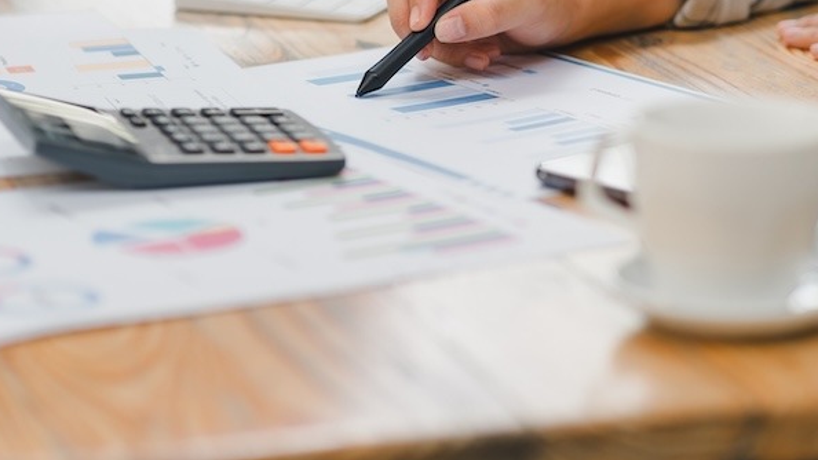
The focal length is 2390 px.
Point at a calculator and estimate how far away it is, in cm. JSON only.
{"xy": [170, 141], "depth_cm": 112.3}
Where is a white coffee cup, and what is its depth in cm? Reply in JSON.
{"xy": [727, 192], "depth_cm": 93.3}
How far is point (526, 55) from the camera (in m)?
1.382
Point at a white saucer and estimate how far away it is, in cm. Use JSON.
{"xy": [752, 313], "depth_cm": 94.7}
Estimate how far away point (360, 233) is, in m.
1.054
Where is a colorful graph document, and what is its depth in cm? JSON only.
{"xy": [464, 113], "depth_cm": 123.8}
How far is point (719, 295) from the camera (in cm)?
96.1
